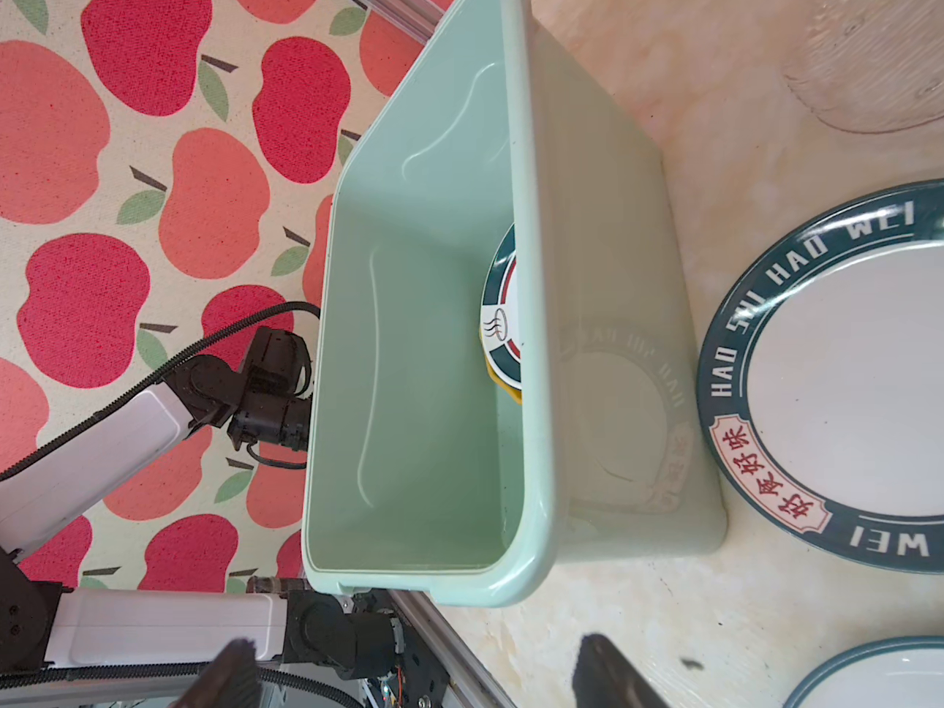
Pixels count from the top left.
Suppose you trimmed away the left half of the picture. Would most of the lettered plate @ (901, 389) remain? Yes
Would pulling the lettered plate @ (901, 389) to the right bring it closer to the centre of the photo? No
